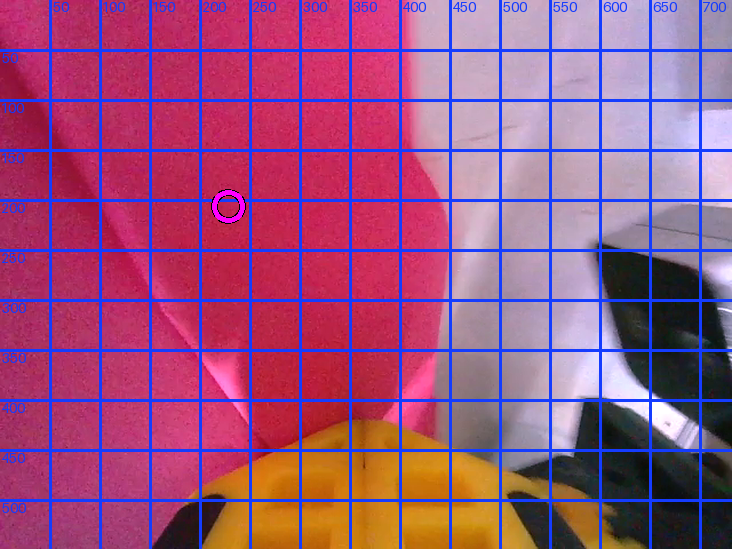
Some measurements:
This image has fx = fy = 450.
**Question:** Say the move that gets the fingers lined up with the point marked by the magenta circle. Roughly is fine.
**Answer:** left 2 centimetres; up 5 centimetres

